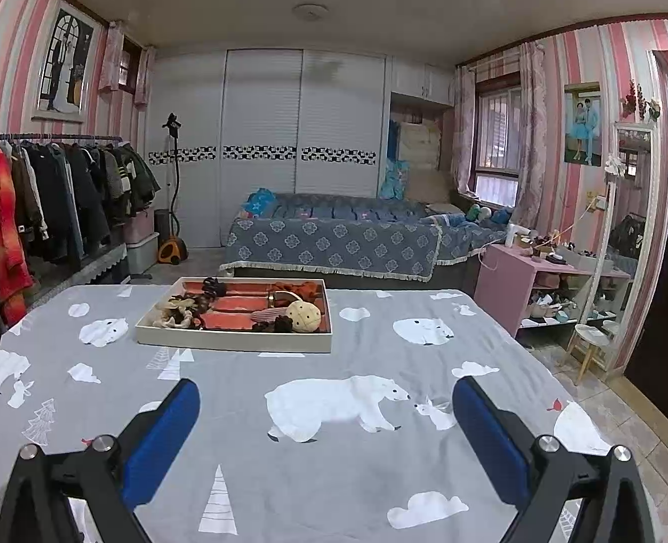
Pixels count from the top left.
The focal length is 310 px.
1. what depth is point x=404, y=95 at
3.40 meters.
2. How far are point x=312, y=79 and point x=305, y=293 from each other?
3.49 meters.
3. Is it the case that point x=278, y=169 lies farther from the camera than point x=103, y=230?
Yes.
